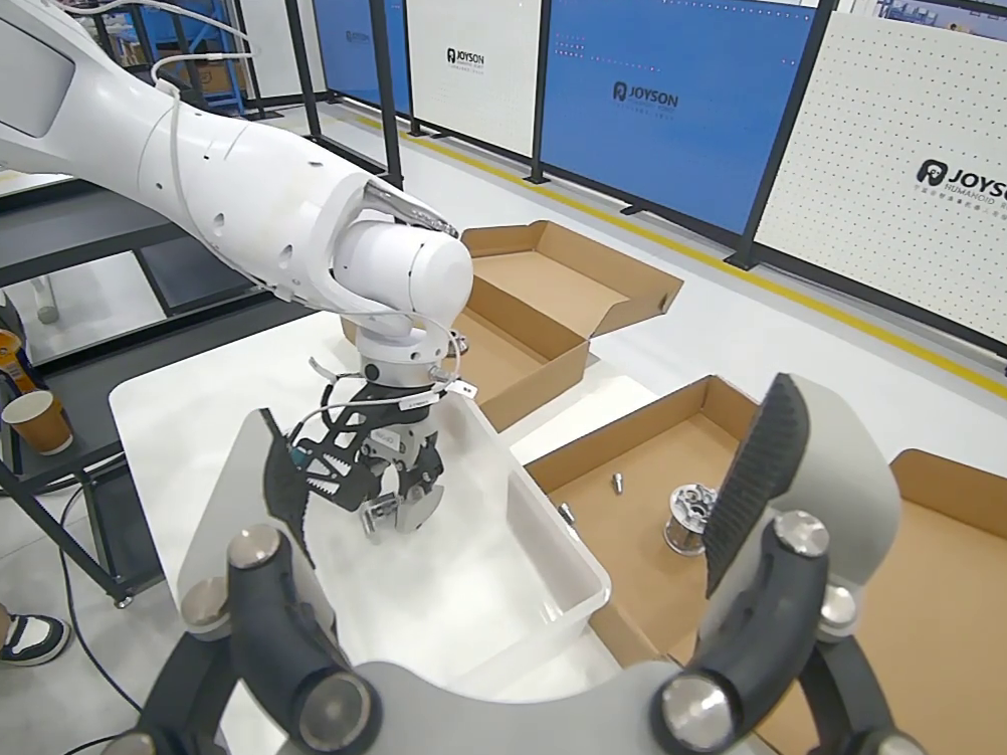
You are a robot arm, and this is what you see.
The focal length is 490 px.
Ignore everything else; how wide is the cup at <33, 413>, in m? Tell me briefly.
A gripper closing on the cup at <33, 413> needs an opening of about 0.074 m.
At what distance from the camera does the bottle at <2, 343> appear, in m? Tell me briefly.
Relative to the camera, the bottle at <2, 343> sits at a depth of 0.718 m.
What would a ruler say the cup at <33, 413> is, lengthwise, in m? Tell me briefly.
Along its longest axis, the cup at <33, 413> measures 0.108 m.
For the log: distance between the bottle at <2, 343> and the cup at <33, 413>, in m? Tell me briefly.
distance from the bottle at <2, 343> to the cup at <33, 413> is roughly 0.125 m
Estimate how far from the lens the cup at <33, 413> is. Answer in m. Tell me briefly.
The cup at <33, 413> appears at a camera distance of 0.719 m.
